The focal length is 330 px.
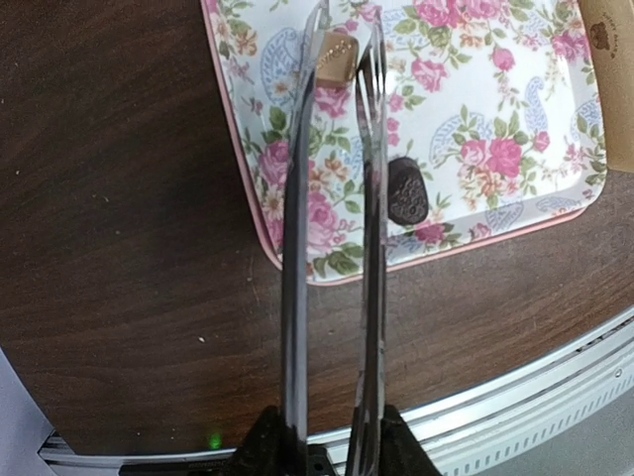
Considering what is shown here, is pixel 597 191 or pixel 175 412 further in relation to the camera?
pixel 175 412

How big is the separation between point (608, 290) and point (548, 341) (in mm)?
75

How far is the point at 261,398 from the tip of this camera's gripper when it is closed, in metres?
0.134

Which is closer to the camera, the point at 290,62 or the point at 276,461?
the point at 276,461

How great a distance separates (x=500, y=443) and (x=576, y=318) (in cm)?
13.5

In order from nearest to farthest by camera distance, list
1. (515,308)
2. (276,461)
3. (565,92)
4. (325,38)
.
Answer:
(276,461) < (325,38) < (565,92) < (515,308)

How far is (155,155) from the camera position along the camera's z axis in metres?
0.159

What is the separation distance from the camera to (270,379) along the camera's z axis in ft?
0.670

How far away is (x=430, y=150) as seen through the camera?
163 millimetres

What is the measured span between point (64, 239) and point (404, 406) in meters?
0.259

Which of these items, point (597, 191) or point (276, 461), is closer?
point (276, 461)

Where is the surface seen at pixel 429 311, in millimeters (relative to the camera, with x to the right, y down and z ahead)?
(65, 40, 199)

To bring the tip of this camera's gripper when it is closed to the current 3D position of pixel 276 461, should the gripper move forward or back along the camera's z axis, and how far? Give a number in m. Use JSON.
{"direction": "back", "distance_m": 0.023}

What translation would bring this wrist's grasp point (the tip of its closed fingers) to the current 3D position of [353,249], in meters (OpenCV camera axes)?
(0.013, -0.052, 0.081)

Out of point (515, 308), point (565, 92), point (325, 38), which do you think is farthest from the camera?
point (515, 308)

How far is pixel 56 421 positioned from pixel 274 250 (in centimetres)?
27.8

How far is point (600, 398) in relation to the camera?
0.251 meters

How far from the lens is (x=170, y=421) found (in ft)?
0.695

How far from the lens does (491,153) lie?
0.166m

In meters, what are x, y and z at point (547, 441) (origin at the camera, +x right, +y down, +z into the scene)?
(0.234, 0.205, 0.258)

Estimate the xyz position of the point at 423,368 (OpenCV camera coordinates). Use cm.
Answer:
(6.7, 8.3, 21.2)

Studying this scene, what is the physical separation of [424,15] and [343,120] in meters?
0.075

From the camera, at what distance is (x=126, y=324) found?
0.186 m

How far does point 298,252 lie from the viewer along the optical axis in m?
0.085

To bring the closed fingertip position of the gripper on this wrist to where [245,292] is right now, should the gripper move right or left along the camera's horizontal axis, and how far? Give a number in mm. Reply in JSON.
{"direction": "left", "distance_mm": 47}

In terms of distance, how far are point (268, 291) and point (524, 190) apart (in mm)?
163

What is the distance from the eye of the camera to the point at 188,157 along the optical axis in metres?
0.161
